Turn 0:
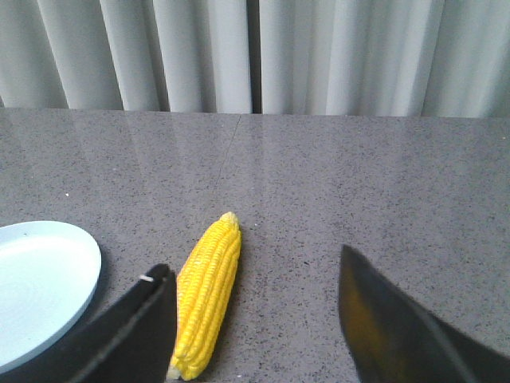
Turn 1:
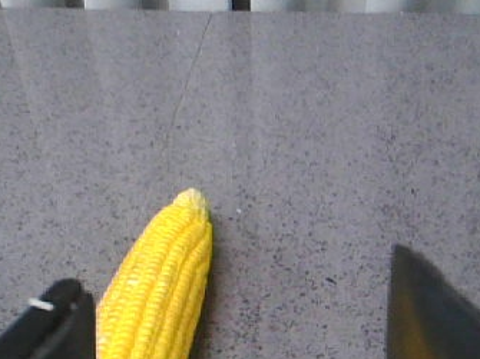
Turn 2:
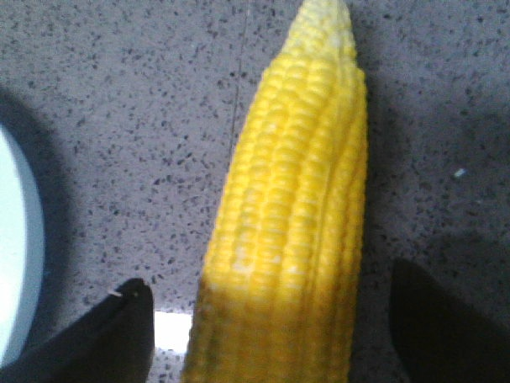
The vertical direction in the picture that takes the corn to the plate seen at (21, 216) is up.
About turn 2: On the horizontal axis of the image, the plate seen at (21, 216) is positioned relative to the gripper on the left.
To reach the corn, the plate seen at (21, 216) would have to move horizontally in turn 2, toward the right.
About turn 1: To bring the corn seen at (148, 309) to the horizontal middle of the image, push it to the right.
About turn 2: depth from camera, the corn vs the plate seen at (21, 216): closer
